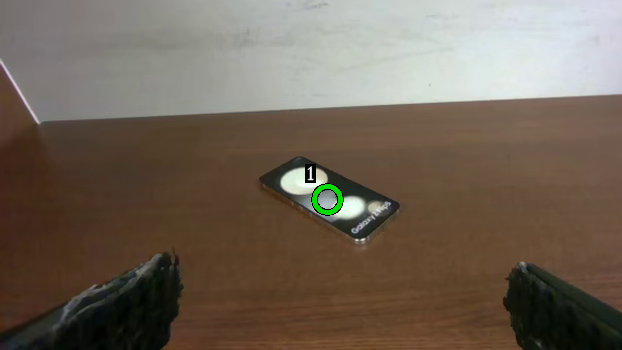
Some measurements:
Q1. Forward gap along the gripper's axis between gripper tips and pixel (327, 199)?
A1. 10.2 inches

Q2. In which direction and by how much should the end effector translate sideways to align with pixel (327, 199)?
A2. 1.0 inches to the left

